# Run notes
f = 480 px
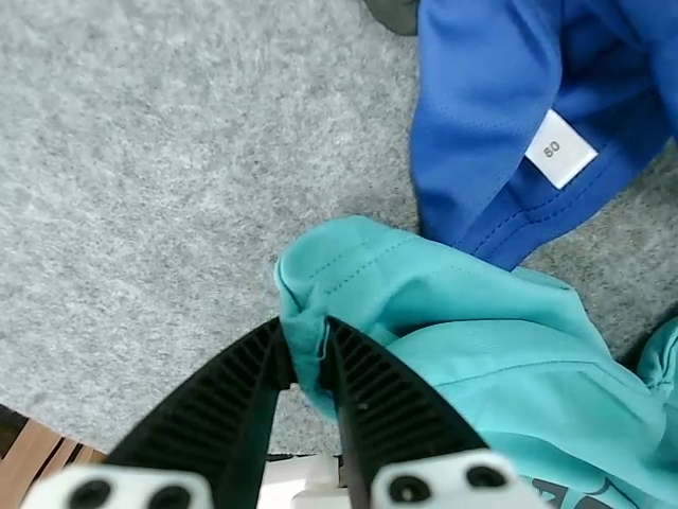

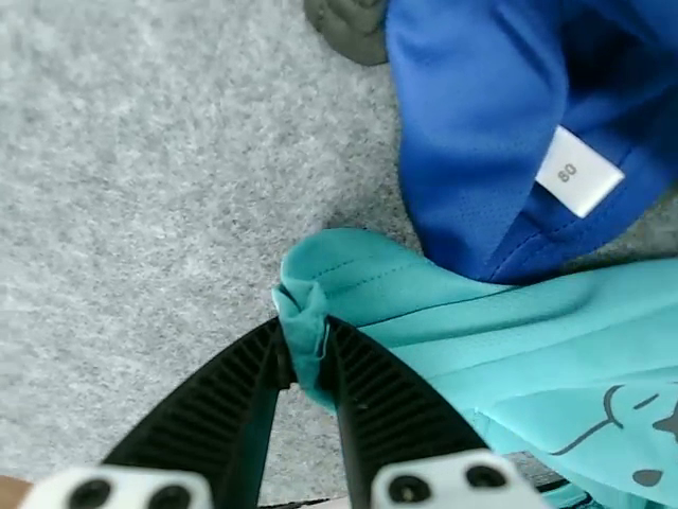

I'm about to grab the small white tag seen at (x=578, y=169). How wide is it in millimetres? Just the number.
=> 17
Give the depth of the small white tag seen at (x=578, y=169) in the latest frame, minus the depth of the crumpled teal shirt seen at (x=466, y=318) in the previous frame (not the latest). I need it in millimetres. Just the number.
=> -46
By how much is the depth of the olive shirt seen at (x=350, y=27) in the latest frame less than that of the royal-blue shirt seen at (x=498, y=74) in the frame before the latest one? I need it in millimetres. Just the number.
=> 29
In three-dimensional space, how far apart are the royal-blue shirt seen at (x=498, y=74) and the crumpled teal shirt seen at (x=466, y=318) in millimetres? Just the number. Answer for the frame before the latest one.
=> 76
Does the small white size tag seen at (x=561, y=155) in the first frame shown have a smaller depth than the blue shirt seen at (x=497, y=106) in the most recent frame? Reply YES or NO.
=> NO.
